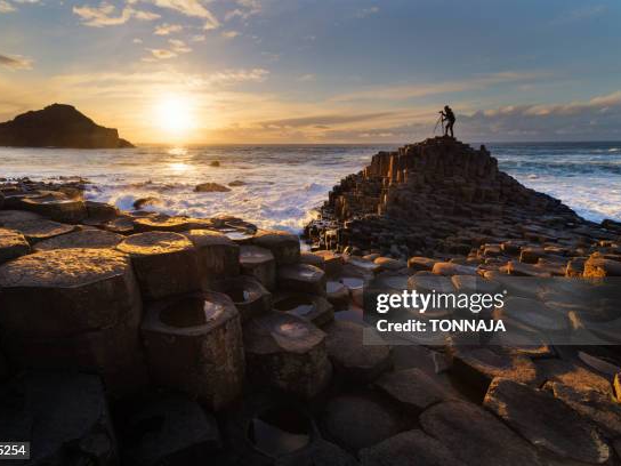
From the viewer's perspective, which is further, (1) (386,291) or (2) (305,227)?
(2) (305,227)

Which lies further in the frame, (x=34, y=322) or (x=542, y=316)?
(x=542, y=316)

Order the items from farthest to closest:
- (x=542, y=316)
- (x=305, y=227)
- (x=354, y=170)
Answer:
(x=354, y=170), (x=305, y=227), (x=542, y=316)

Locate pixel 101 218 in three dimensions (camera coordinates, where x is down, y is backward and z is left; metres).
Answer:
(-0.22, -4.79, 3.17)

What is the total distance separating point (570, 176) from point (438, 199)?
25.0m

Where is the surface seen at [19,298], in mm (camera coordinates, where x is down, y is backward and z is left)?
(427, -2045, 1895)

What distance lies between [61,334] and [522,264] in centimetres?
693

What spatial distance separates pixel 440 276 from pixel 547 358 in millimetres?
2012

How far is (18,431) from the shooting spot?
181 cm

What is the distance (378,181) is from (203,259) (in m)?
17.6

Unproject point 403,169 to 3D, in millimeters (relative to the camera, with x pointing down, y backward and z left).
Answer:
(-3734, -19187, -5452)

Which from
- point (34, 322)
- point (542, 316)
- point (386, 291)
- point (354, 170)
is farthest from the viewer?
point (354, 170)

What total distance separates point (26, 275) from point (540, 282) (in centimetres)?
635

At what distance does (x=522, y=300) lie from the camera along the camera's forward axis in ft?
15.3

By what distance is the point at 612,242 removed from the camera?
30.3ft

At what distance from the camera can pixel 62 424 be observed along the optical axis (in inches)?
74.6

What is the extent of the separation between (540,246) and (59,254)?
10.8 metres

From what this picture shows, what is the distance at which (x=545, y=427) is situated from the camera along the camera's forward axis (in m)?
2.72

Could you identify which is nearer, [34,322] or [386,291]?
[34,322]

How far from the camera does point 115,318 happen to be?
7.67 feet

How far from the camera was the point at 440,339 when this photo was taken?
167 inches

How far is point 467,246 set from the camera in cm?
997

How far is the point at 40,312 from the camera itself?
2.09m
